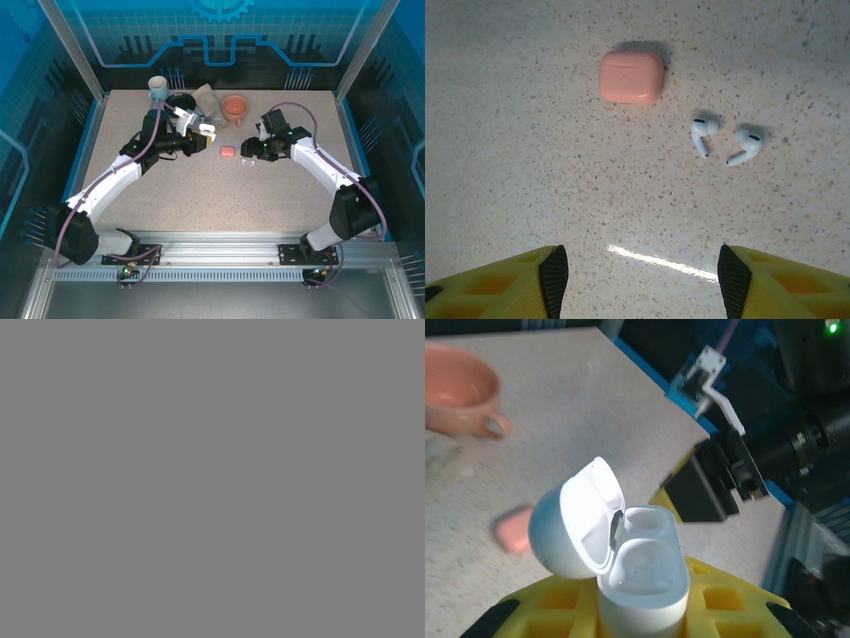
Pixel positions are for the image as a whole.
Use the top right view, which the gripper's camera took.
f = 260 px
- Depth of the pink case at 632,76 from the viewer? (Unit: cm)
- approx. 21.6 centimeters
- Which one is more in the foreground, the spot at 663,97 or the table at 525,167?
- the spot at 663,97
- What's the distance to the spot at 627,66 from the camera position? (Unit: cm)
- approx. 21.7 centimeters
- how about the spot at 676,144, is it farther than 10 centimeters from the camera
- yes
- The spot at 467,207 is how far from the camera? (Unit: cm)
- approx. 36.4 centimeters
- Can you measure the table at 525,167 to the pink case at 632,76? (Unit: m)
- approx. 0.176 meters
